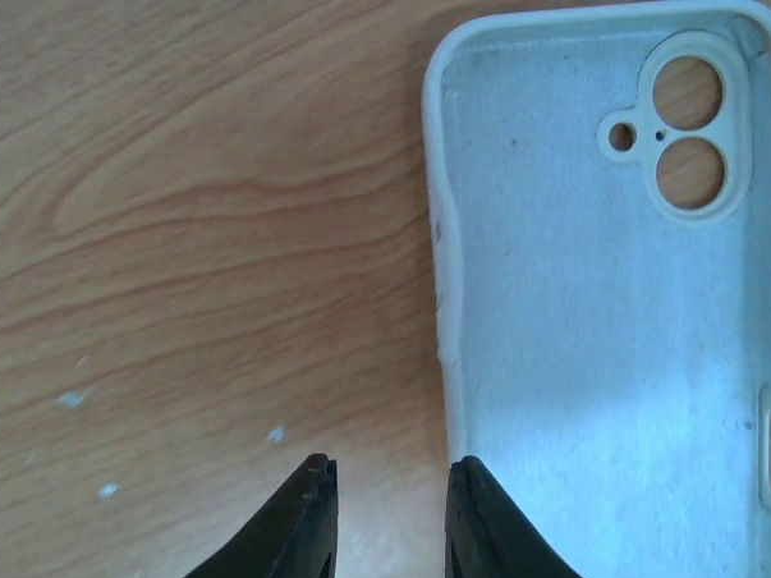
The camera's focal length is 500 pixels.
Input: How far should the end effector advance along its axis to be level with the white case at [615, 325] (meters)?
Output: 0.032 m.
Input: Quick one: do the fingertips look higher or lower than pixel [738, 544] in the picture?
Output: Higher.
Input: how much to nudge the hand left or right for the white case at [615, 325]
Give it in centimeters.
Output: 5.1 cm to the right.
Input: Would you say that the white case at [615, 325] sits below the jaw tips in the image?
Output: No.
